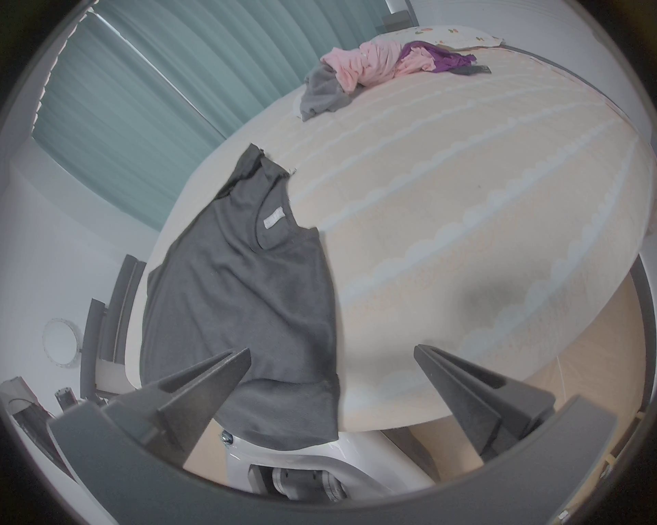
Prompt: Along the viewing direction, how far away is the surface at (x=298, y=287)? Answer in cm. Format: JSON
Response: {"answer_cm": 16.0}

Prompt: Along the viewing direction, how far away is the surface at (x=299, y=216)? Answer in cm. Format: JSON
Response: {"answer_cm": 21.0}

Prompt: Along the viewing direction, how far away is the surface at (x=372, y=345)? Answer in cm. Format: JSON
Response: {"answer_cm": 11.7}

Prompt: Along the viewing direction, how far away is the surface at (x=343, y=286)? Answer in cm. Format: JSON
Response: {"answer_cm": 14.7}

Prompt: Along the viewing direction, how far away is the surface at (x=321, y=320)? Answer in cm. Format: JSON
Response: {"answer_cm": 13.5}

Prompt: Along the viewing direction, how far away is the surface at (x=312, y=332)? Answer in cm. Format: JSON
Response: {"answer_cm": 13.3}

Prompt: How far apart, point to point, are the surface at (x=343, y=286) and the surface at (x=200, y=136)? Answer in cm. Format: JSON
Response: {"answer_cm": 186.7}

